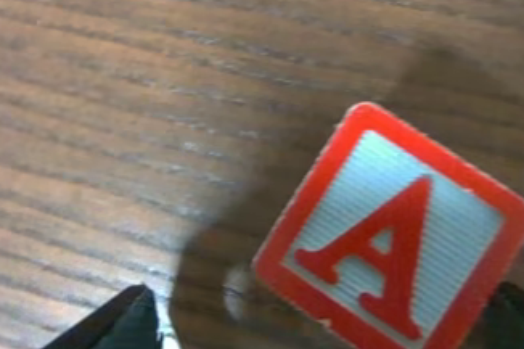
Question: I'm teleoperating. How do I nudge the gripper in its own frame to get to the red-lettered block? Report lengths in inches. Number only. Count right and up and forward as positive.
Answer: [+0.5, +1.1, -0.5]

